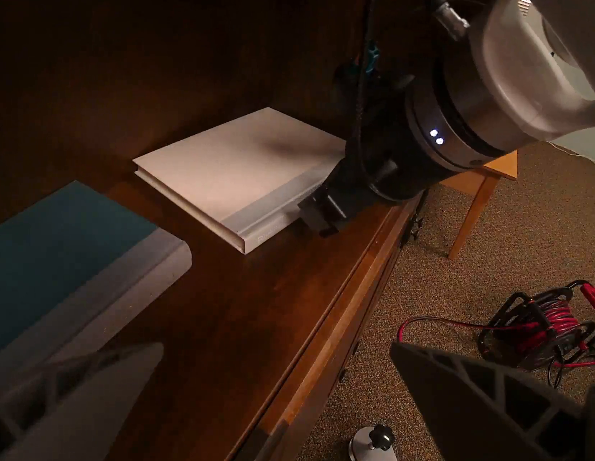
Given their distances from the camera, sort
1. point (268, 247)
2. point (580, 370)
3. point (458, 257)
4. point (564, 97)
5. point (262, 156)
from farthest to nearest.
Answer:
point (458, 257) > point (580, 370) > point (262, 156) > point (268, 247) > point (564, 97)

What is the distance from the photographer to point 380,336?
116.7cm

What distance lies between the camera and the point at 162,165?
1.294ft

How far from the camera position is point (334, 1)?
414 mm

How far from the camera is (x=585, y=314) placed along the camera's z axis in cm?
129.6

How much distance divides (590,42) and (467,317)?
4.333ft

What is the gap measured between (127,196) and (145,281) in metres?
0.153

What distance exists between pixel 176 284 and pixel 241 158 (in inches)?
7.47

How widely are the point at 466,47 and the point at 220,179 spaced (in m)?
0.274

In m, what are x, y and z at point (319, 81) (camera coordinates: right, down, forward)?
(0.032, -0.205, 0.483)

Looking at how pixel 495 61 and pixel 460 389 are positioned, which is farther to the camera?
pixel 495 61

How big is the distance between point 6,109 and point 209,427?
29.7 cm

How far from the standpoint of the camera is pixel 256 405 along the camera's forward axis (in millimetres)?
227

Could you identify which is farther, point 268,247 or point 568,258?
point 568,258

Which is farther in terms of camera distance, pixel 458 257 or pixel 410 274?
pixel 458 257

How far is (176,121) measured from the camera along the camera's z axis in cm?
43.7

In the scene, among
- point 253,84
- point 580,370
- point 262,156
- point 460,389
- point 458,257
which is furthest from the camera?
point 458,257

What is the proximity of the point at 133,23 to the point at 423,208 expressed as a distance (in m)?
1.629

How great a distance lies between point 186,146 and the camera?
0.434m

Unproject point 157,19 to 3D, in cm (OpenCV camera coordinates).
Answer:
(-14.6, -22.5, 34.6)

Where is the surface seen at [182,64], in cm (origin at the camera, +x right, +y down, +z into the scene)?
(-13.6, -20.2, 40.6)

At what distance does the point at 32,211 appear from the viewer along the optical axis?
0.296 m

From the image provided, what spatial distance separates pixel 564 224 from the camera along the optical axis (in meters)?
1.815
